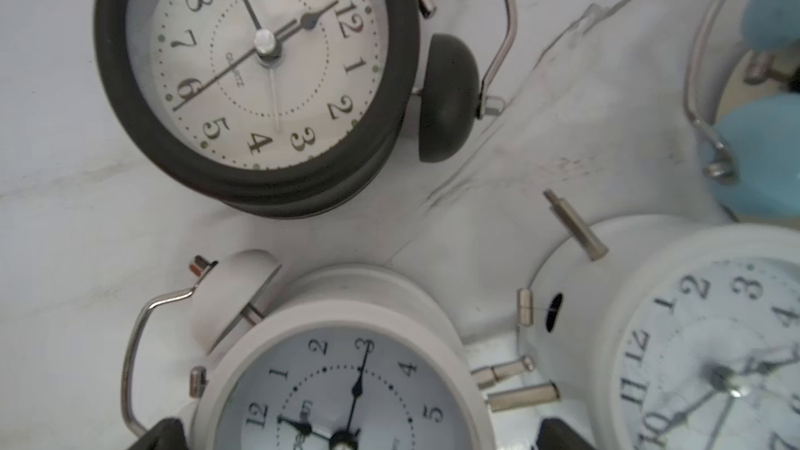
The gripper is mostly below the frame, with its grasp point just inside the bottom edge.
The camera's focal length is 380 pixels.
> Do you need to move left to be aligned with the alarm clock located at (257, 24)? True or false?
True.
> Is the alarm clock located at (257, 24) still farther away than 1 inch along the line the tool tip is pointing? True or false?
True.
